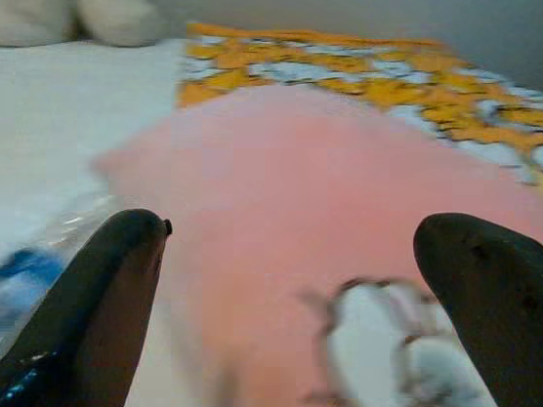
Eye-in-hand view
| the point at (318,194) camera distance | 0.20 metres. |
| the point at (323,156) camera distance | 0.23 metres. |
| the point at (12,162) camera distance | 0.50 metres. |
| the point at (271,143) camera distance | 0.24 metres. |
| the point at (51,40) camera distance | 1.00 metres. |
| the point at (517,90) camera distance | 0.87 metres. |
